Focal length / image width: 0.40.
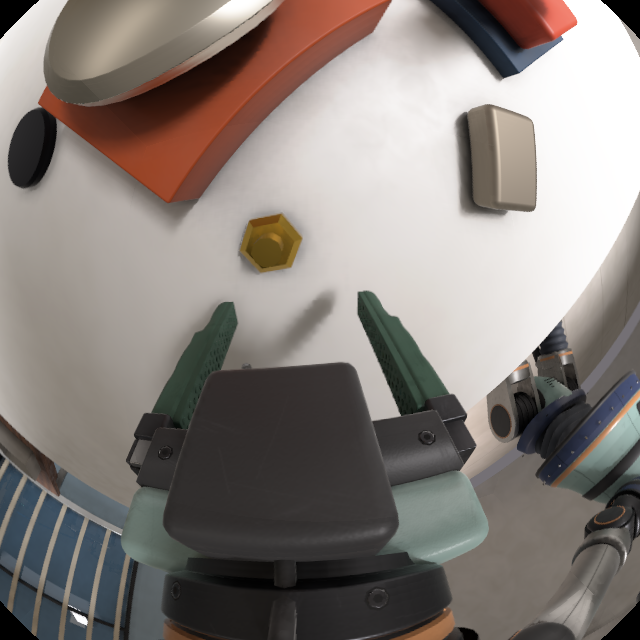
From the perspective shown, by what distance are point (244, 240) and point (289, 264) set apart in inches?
1.49

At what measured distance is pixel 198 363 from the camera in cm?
10.4

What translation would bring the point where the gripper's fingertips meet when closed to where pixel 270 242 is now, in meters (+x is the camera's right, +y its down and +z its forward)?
(-0.015, -0.040, -0.014)

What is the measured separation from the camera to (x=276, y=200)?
17.5 cm

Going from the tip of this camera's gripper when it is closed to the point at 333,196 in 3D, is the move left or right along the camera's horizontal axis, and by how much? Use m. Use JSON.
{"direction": "right", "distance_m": 0.026}

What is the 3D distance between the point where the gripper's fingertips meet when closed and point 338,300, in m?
0.06

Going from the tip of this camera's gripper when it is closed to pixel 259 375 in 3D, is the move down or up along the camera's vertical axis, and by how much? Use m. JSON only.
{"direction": "down", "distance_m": 0.019}

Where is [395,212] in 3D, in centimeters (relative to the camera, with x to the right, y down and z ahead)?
(6.0, -8.6, 18.6)

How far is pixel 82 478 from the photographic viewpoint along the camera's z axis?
1.374ft

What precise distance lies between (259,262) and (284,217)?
1.57 inches

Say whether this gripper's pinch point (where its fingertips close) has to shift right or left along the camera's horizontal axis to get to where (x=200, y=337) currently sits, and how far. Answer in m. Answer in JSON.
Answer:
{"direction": "left", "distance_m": 0.046}

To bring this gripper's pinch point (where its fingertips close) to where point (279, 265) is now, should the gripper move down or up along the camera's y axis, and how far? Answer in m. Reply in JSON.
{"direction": "up", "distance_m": 0.031}

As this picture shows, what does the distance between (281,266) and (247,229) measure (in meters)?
0.04

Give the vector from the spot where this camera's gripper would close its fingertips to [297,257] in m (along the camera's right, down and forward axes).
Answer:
(-0.002, -0.041, 0.031)

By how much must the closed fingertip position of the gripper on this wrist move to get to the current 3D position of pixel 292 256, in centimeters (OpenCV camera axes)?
(-0.4, -3.8, 1.5)

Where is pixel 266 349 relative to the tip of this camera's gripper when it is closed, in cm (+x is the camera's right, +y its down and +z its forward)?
(-3.5, 3.6, 7.0)

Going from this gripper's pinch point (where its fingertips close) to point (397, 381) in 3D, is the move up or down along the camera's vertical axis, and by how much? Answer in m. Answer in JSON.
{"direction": "down", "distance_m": 0.033}

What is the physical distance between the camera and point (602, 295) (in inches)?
48.94

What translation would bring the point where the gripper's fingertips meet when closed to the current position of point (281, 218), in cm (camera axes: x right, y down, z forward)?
(-1.1, -6.3, 0.2)

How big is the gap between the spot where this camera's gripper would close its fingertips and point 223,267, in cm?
7.7
